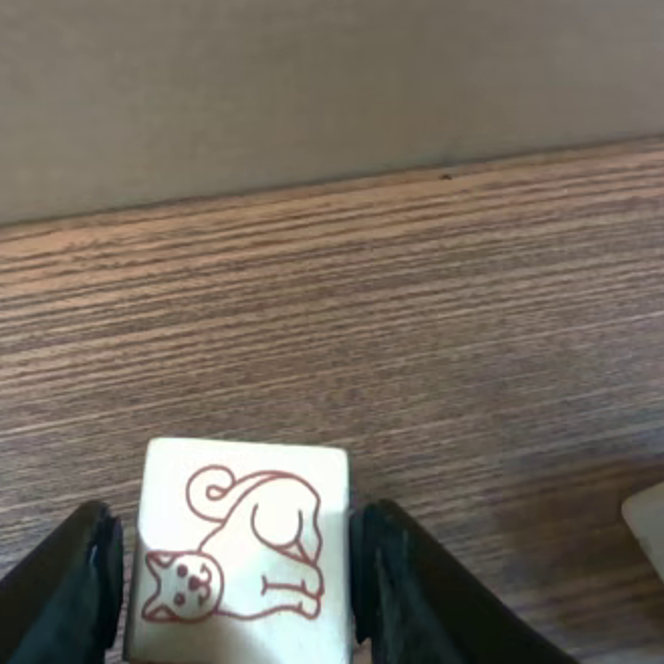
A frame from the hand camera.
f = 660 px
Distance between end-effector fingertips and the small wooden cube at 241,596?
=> approx 0.010 m
